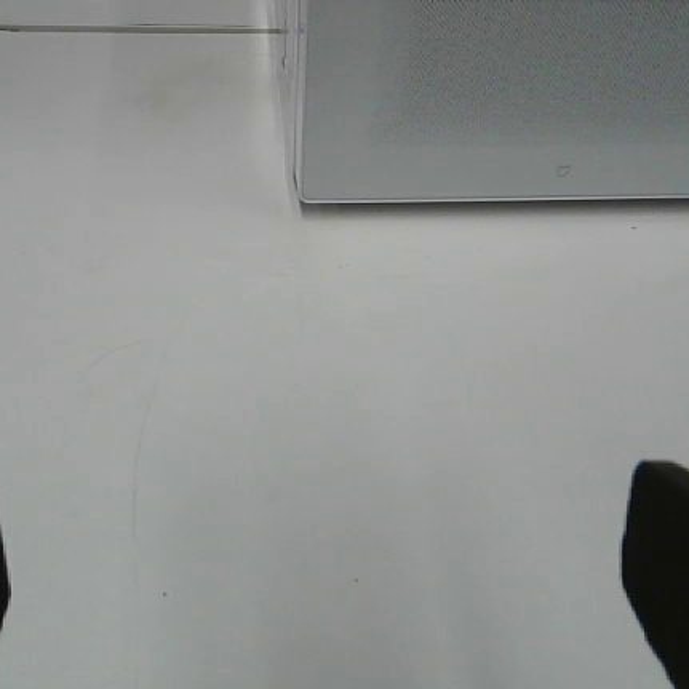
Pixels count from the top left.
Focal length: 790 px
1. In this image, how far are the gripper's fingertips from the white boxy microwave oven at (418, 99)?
39.5 centimetres
